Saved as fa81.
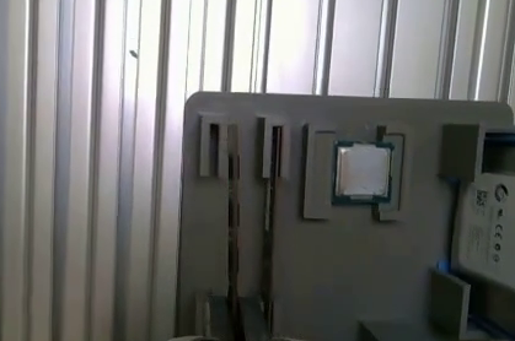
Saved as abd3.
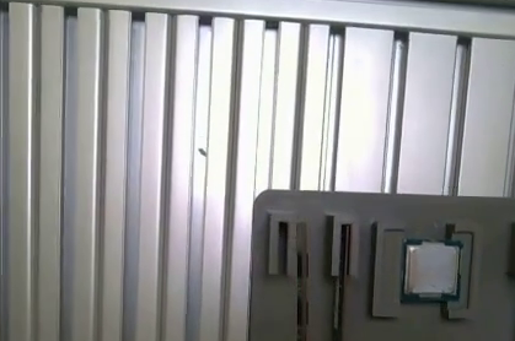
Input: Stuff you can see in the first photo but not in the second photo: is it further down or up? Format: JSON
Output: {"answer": "down"}
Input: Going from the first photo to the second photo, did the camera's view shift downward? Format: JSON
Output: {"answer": "no"}
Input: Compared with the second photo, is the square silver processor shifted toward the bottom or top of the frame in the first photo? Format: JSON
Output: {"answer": "top"}
